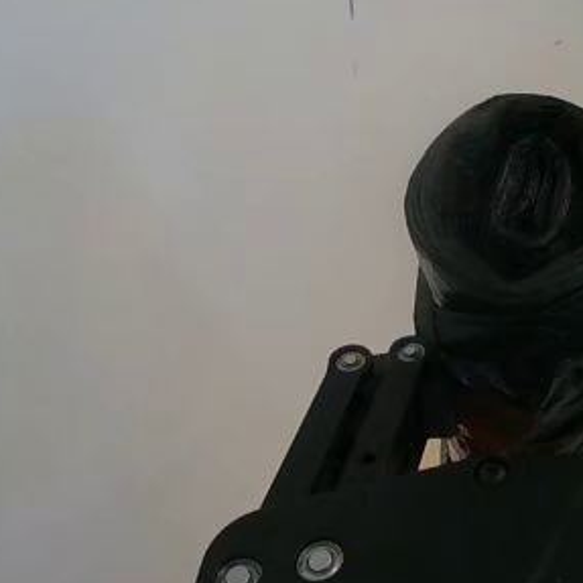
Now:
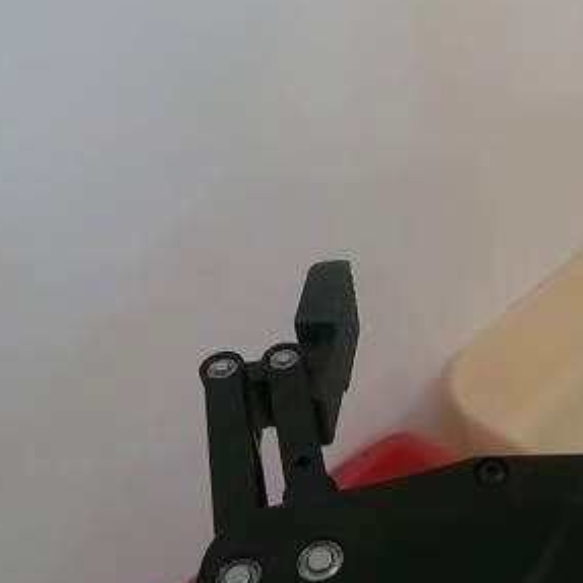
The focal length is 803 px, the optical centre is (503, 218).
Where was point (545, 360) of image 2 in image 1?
hidden
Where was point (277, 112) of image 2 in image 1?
[19, 288]
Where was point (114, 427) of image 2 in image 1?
out of view
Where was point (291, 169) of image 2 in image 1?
[45, 355]
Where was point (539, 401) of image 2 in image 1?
hidden
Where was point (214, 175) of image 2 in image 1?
out of view
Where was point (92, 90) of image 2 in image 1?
out of view
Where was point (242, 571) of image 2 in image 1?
on the gripper
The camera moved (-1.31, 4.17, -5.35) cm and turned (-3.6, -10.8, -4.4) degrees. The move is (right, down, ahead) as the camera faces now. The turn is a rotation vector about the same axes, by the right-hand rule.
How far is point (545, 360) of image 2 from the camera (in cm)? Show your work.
Same point in image 1: hidden, so can't triangulate
Estimated depth ≈ 52.4 cm
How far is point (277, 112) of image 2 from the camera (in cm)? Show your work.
Same point in image 1: (19, 288)
Lens distortion: too large to triangulate
Estimated depth ≈ 35.2 cm
